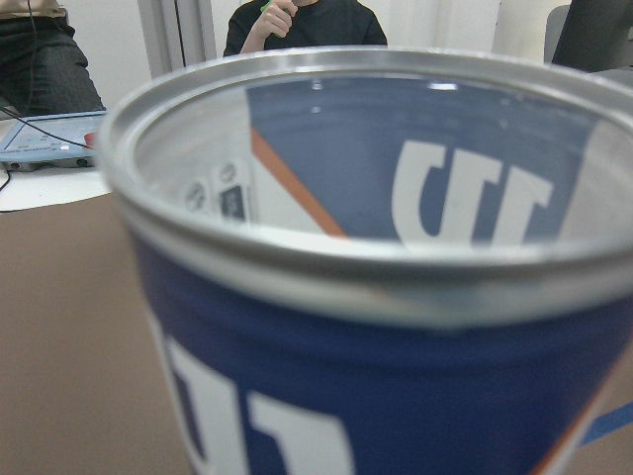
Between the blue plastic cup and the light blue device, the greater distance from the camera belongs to the light blue device.
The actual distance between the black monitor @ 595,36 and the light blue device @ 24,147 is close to 39.9 inches.
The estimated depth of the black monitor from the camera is 31.2 inches.
